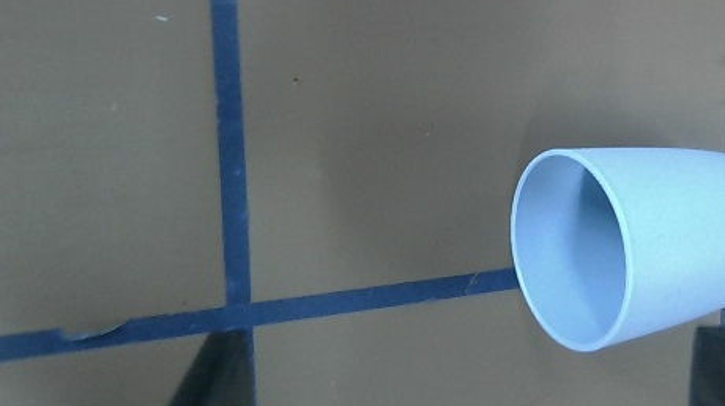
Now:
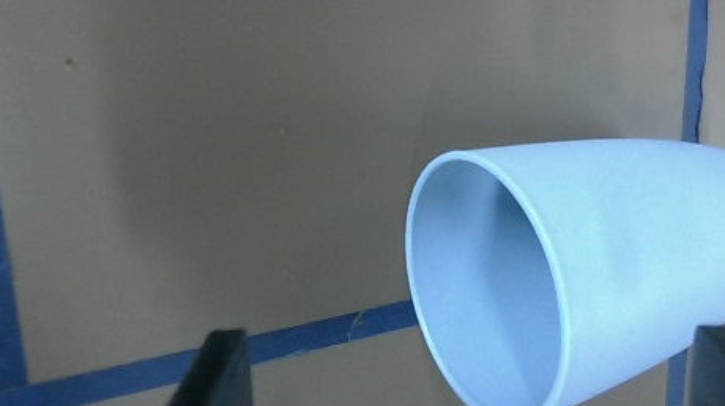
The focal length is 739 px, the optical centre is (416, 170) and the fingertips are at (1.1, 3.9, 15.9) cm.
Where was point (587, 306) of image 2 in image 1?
[646, 268]
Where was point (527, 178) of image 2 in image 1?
[608, 170]
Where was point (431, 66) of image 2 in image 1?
[536, 91]
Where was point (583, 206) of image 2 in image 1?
[649, 195]
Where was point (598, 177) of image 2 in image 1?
[661, 174]
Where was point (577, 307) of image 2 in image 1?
[639, 267]
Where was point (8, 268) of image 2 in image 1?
[247, 218]
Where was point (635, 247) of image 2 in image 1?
[687, 227]
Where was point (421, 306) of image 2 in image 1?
[523, 267]
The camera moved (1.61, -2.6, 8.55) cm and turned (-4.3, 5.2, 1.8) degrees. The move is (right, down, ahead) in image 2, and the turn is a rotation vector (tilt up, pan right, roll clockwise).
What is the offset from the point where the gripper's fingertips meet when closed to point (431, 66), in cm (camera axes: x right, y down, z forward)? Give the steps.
Same point in image 1: (536, 91)
Lens distortion: small
With the camera's turn undone = (536, 91) rotated by (4.3, -5.2, -1.8) degrees = (465, 33)
Parallax in x = 465 − 431 = 34 px
Pixels from centre = 465 − 416 = 49 px
Depth = (focal length × move right − pixels from centre × move ahead) ÷ parallax = (739 × 1.61 − 49 × 8.55) ÷ 34 = (1189.79 − 418.95) ÷ 34 = 770.84 ÷ 34 = 22.7 cm
Right of the camera = (x − centre x) × depth ÷ focal length = (431 − 416) × 22.7 ÷ 739 = 0.5 cm
Down from the camera = (y − centre y) × depth ÷ focal length = (66 − 170) × 22.7 ÷ 739 = -3.2 cm
From the fingertips = (right, down, depth) − fingertips = (0.5, -3.2, 22.7) − (1.1, 3.9, 15.9) = (-0.6, -7.1, 6.8) cm
Between the fingers? no
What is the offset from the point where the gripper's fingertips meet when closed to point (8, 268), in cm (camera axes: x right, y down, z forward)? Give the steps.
Same point in image 1: (247, 218)
Lens distortion: small
With the camera's turn undone = (247, 218) rotated by (4.3, -5.2, -1.8) degrees = (176, 169)
Parallax in x = 176 − 8 = 168 px
Pixels from centre = 176 − 416 = -240 px
Depth = (focal length × move right − pixels from centre × move ahead) ÷ parallax = (739 × 1.61 − (-240) × 8.55) ÷ 168 = (1189.79 − (-2052)) ÷ 168 = 3241.79 ÷ 168 = 19.3 cm
Right of the camera = (x − centre x) × depth ÷ focal length = (8 − 416) × 19.3 ÷ 739 = -10.7 cm
Down from the camera = (y − centre y) × depth ÷ focal length = (268 − 170) × 19.3 ÷ 739 = 2.6 cm
From the fingertips = (right, down, depth) − fingertips = (-10.7, 2.6, 19.3) − (1.1, 3.9, 15.9) = (-11.8, -1.3, 3.4) cm
Between the fingers? no
